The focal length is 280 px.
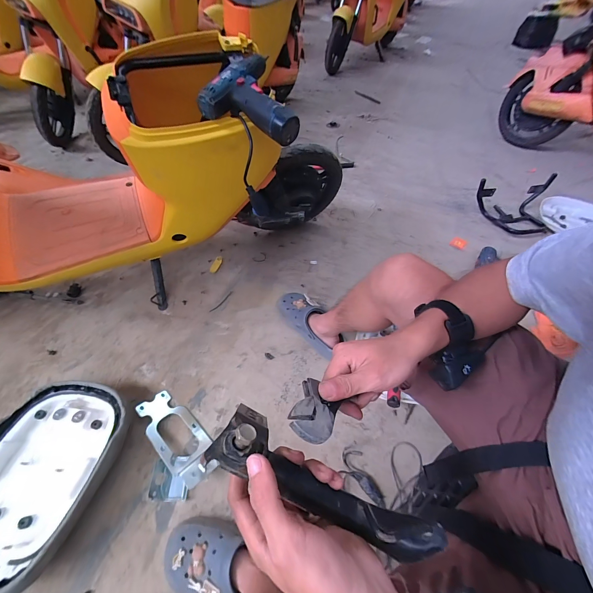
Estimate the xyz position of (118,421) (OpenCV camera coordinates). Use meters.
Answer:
(-0.402, 0.282, 0.631)

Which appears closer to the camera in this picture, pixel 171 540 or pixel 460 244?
pixel 171 540

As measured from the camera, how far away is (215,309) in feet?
3.01

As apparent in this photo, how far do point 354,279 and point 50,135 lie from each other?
173.2cm

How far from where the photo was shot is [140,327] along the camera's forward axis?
2.871ft

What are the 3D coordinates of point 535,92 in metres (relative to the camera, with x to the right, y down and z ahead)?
(1.276, -1.091, 1.497)

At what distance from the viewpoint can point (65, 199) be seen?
78.9cm

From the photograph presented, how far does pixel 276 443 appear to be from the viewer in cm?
68.2

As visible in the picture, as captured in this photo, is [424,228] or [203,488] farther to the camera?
[424,228]

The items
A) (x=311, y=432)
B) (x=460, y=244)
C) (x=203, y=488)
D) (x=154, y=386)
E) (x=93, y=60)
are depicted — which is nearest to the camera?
(x=311, y=432)

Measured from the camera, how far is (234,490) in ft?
0.79

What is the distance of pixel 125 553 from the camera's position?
554 millimetres

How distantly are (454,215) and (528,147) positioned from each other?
96.0cm

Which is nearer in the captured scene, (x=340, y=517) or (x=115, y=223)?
(x=340, y=517)

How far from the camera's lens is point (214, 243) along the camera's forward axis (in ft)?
3.74

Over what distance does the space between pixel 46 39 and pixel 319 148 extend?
155.4 cm

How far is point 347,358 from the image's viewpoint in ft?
0.95

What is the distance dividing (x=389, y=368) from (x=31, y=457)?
0.78m

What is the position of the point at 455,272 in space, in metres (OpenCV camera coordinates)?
(0.593, -0.090, 1.040)

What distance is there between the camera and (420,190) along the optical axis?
55.47 inches

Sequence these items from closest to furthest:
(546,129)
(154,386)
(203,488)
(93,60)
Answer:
(203,488) < (154,386) < (93,60) < (546,129)

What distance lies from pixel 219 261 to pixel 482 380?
87.2 centimetres

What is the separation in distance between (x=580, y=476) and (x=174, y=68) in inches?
36.12
